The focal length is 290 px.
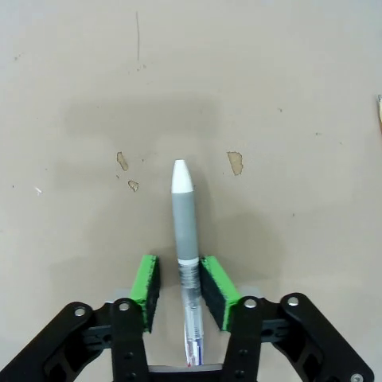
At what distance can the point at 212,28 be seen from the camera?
13.3cm

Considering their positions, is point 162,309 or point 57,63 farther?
point 162,309

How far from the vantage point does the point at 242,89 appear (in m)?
0.14

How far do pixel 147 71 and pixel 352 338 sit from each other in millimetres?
219

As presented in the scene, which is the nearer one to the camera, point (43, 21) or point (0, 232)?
point (43, 21)

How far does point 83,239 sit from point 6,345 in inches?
5.23

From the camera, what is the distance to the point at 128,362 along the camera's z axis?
0.07m

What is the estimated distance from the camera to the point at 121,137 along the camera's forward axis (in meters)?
0.14

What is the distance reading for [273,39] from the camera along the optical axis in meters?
0.13

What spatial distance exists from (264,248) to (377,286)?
0.300ft

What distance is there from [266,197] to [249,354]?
0.09 m

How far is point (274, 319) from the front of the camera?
0.10 metres

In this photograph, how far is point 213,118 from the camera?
142 mm

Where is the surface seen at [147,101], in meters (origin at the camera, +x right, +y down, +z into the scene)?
(-0.022, -0.046, 0.141)

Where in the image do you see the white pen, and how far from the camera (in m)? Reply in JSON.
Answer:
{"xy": [184, 216], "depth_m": 0.144}

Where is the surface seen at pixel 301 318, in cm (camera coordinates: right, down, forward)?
(4.2, 4.7, 9.5)

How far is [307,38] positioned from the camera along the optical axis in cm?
13.2
